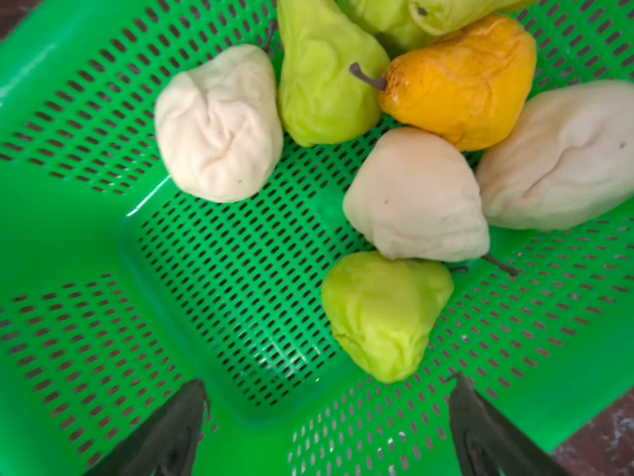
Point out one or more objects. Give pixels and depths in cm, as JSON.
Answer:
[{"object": "green perforated plastic basket", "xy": [75, 214], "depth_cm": 18.2}]

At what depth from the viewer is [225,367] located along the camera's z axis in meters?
0.210

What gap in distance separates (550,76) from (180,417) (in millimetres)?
259

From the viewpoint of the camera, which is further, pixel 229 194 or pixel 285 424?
pixel 285 424

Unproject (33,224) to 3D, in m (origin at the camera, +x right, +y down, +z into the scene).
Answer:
(-0.168, -0.008, 0.163)

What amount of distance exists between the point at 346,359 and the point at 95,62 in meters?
0.223

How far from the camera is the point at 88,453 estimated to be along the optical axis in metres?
0.135

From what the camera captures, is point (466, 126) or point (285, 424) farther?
point (285, 424)

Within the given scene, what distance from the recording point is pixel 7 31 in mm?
229

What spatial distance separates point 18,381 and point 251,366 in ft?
0.405

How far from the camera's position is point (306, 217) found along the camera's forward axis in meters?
0.204

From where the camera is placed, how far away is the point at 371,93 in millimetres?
143

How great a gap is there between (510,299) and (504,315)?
1.1 centimetres

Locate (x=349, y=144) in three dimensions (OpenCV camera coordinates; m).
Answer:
(0.025, -0.066, 0.201)

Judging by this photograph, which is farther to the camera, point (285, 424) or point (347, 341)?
point (285, 424)

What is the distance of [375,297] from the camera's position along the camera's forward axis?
136 millimetres

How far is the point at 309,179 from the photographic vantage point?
20.3 centimetres

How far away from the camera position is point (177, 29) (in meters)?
0.146
